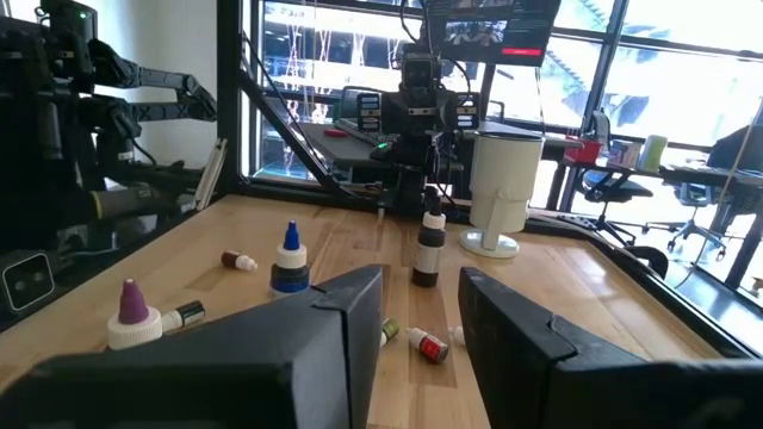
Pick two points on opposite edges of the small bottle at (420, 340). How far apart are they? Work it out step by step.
True size: about 4.7 cm
Edges: (407, 330), (445, 358)
Size in the image = sqrt((445 - 407)^2 + (358 - 330)^2) = 47 px
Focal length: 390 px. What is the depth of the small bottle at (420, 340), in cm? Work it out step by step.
Distance = focal length * true size / size in the image = 390 * 4.7 / 47 = 39.0 cm
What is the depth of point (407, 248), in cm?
62.6
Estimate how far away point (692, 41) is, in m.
3.19
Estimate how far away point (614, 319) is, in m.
0.49
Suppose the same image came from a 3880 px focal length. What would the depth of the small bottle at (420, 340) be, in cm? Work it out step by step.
Distance = focal length * true size / size in the image = 3880 * 4.7 / 47 = 388.0 cm
